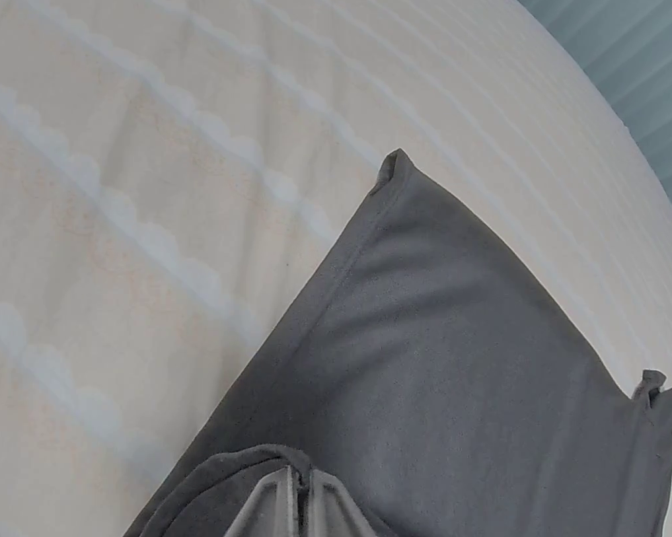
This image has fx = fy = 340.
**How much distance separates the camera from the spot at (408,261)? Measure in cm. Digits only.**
21.7

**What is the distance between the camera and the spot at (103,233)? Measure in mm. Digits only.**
145

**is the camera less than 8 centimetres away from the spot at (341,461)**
No

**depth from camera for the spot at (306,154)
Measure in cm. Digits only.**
21.7

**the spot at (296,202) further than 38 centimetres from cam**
No

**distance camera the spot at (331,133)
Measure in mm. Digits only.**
234

